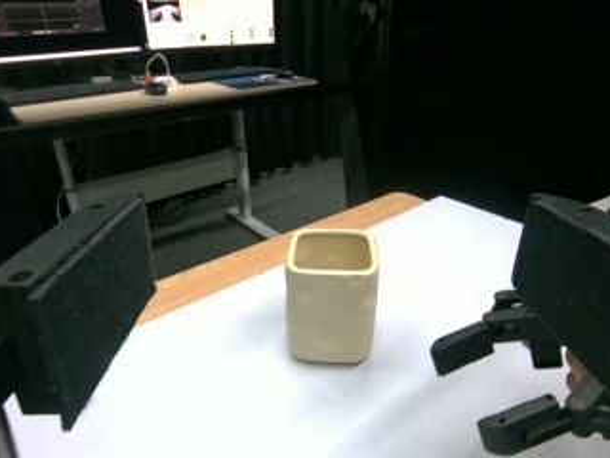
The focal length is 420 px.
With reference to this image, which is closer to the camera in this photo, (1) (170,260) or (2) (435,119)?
(2) (435,119)

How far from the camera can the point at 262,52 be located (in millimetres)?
2423

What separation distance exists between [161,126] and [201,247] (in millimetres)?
688

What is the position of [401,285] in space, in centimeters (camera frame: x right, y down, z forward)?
(12.0, 7.0, 51.7)

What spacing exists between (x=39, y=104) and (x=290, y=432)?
1.309 meters

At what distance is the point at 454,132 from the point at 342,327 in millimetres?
1241

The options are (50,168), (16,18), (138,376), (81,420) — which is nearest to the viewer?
(81,420)

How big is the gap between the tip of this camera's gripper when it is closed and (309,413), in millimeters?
293

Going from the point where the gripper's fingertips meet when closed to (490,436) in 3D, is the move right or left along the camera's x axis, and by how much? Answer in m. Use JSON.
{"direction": "right", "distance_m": 0.089}

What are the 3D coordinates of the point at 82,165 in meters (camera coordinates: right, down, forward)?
(-0.986, -0.283, 1.831)

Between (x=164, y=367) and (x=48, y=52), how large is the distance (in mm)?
1381

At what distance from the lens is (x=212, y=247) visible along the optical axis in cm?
193.1

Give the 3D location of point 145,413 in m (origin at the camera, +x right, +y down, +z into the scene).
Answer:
(-0.137, 0.159, 0.355)

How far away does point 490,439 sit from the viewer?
0.208 metres

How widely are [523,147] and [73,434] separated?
4.206ft

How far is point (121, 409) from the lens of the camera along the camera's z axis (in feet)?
1.178

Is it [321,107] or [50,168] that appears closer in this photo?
[50,168]

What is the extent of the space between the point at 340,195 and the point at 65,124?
170.2cm

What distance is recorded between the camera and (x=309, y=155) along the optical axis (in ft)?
9.881

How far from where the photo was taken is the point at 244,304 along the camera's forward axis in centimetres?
48.8

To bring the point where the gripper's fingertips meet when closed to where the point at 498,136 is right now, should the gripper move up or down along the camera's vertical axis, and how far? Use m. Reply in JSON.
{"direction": "up", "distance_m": 0.284}

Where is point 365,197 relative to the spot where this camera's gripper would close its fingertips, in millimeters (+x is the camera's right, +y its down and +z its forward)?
(243, -125, 1606)

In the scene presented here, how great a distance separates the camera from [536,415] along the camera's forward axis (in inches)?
7.92

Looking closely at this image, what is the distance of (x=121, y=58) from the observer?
1.610 m

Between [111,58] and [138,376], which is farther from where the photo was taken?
[111,58]

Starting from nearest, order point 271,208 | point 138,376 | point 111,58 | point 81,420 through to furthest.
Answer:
point 81,420 < point 138,376 < point 111,58 < point 271,208

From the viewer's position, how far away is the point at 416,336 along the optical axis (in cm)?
43.4
